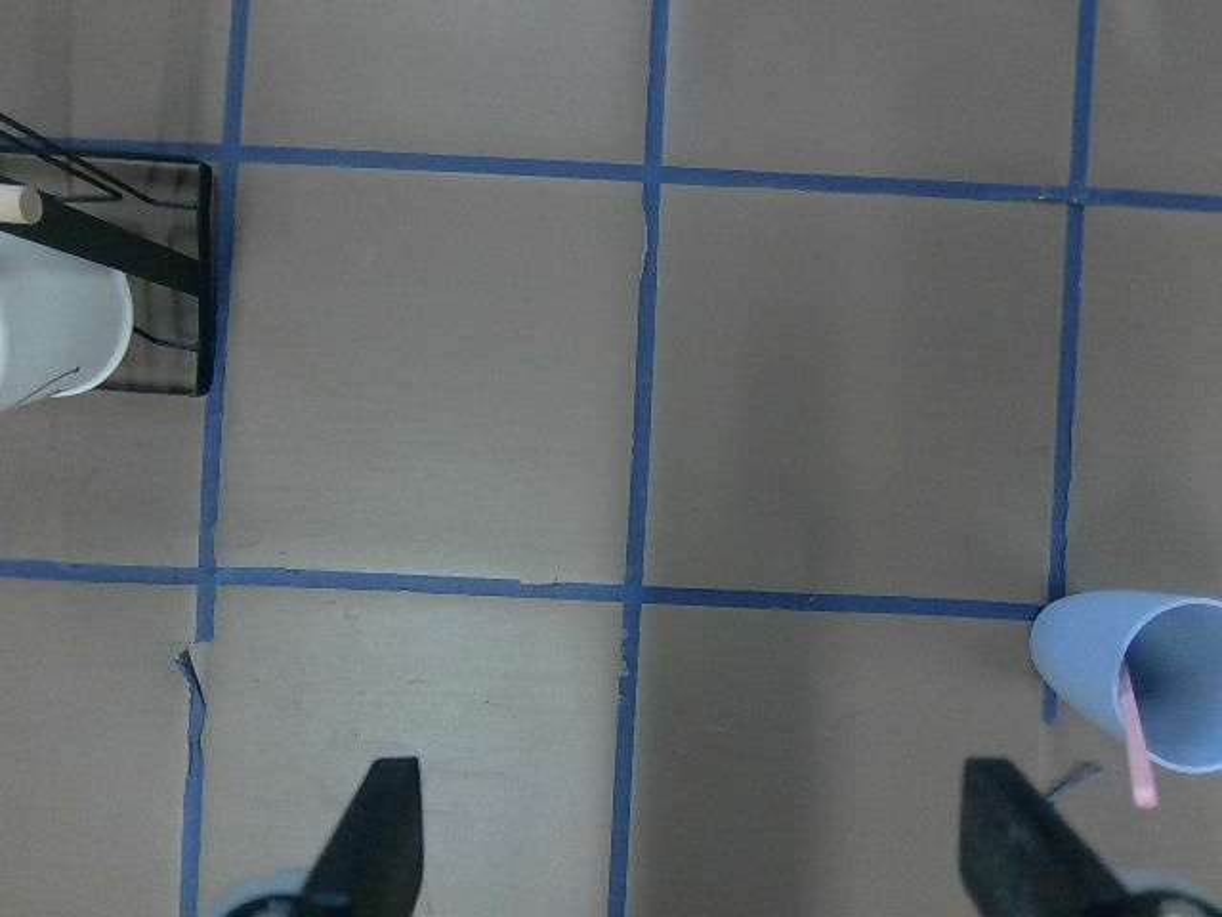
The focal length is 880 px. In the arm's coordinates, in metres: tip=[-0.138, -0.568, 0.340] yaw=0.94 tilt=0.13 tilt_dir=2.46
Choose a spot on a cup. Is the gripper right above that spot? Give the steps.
Cup: pixel (1093, 631)
Going straight down, the gripper lands at: (635, 574)
Gap right in the picture ≈ 0.226 m
Gap up in the picture ≈ -0.023 m
Picture right, in the arm's axes = (cos(yaw), sin(yaw)) = (cos(0.94), sin(0.94)) = (0.590, 0.808)
Picture up, in the arm's axes = (-sin(yaw), cos(yaw)) = (-0.808, 0.590)
Move = gap right · picture right + gap up · picture up = 0.226 · (0.590, 0.808) + (-0.023) · (-0.808, 0.590) = (0.152, 0.169) m
Target = tip + move = (-0.138, -0.568) + (0.152, 0.169) = (0.014, -0.399) m
Length of the move = √(0.152² + 0.169²) = 0.227 m
Lined up (within 0.02 m)? 0.227 ≥ 0.02, so no
